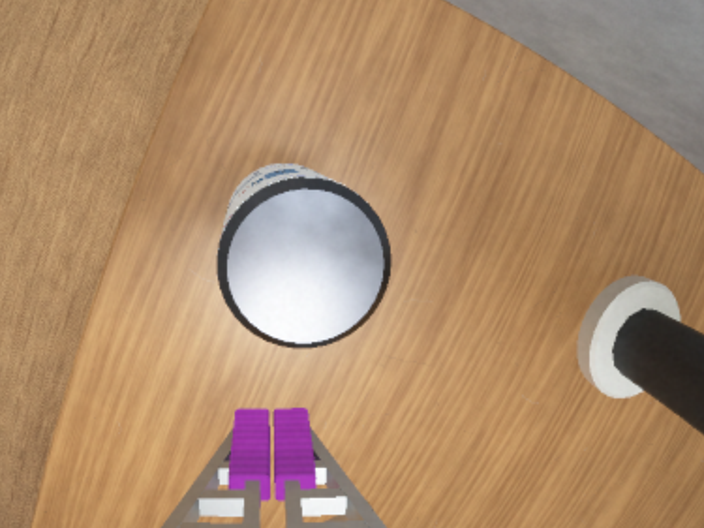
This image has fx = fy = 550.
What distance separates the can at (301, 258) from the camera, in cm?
19.9 cm.
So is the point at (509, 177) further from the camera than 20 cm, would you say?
Yes
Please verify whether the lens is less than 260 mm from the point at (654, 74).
No
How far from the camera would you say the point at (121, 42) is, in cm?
That's 99.8 cm.
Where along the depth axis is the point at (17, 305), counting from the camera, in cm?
Somewhere near 107.2 cm.
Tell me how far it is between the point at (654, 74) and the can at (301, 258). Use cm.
Roughly 45.6 cm in a straight line.
